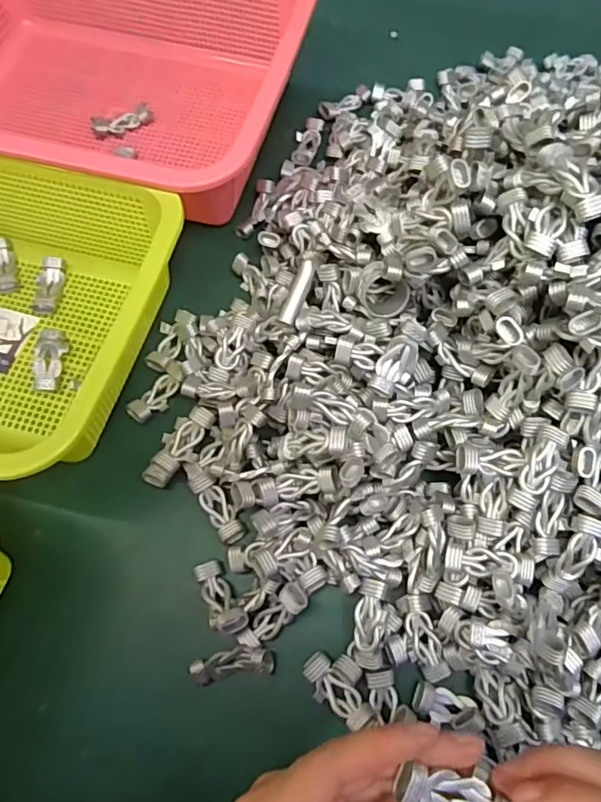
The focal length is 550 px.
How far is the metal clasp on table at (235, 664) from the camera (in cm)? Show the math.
Edge pixels: (189, 671), (274, 655)
True size: about 4.6 cm
Apparent size = sqrt((274 - 189)^2 + (671 - 655)^2) = 86 px
Distance from the camera = focal length * true size / apparent size = 550 * 4.6 / 86 = 29.4 cm
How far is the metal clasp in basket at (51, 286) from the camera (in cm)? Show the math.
Edge pixels: (58, 257), (40, 315)
True size: about 4.1 cm
Apparent size = sqrt((58 - 40)^2 + (315 - 257)^2) = 61 px
Distance from the camera = focal length * true size / apparent size = 550 * 4.1 / 61 = 37.0 cm
